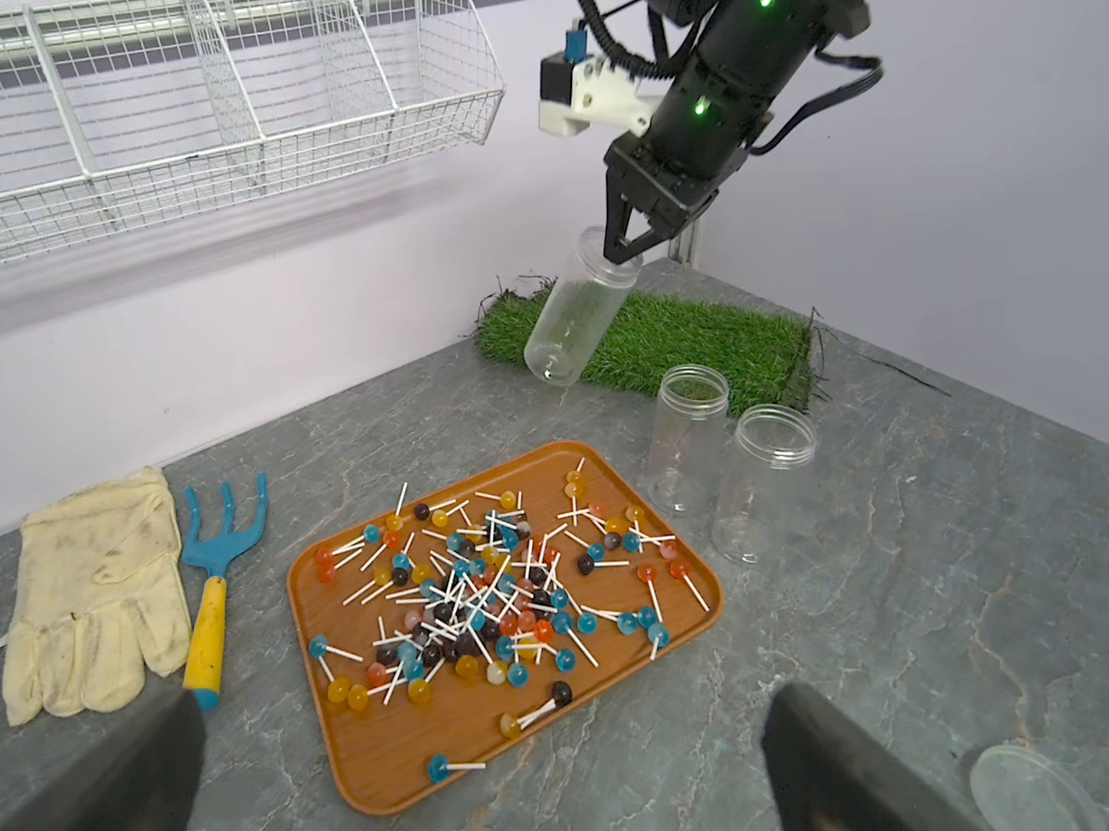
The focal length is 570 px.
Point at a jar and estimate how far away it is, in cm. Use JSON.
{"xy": [591, 291], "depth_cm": 43.4}
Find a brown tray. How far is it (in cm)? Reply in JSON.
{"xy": [386, 741], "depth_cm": 37.9}
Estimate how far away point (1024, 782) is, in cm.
33.7
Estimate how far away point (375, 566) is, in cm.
48.9
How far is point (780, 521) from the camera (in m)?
0.472
